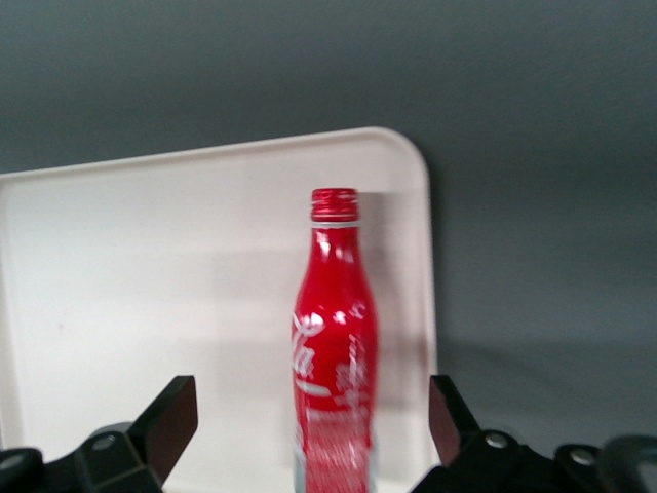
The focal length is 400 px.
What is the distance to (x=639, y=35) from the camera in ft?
0.733

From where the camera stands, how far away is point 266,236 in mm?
289

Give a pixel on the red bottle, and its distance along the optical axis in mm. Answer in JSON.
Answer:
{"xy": [334, 308], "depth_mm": 226}

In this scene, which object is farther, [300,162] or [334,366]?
[300,162]

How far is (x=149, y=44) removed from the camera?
30.4 centimetres

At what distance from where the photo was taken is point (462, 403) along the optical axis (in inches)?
4.50

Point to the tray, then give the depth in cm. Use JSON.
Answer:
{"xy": [154, 267], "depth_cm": 31.5}

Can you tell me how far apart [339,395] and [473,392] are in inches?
3.72

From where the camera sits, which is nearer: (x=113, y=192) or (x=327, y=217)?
(x=327, y=217)

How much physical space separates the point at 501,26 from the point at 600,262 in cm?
15.6

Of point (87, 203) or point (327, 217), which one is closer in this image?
point (327, 217)

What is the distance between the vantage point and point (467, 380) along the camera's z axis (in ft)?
0.850

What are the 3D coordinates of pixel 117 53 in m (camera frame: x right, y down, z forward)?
(-0.172, -0.154, 0.312)

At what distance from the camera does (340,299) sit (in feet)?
0.747

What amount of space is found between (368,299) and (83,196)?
0.845 feet

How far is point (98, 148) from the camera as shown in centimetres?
32.2

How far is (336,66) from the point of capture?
26.8cm

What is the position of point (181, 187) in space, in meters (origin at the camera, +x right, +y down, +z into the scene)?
(-0.117, -0.046, 0.304)
